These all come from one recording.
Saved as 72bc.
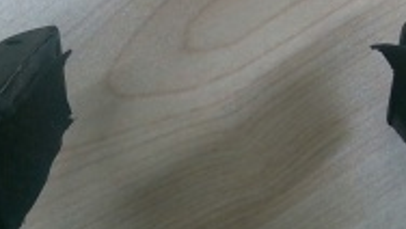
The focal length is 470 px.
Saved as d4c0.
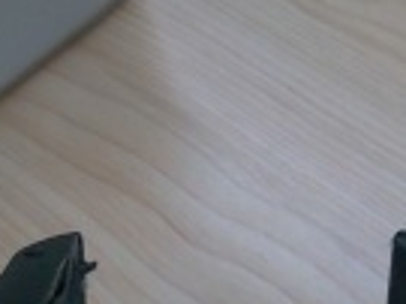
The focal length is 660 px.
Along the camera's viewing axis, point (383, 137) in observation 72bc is 121 mm out.
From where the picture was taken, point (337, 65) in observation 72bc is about 120 mm away.
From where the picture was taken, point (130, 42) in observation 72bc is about 117 mm away.
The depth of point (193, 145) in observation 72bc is 118 mm.
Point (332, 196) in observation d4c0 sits 225 mm from the camera.
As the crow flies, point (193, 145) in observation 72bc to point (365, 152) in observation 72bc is 44 mm.
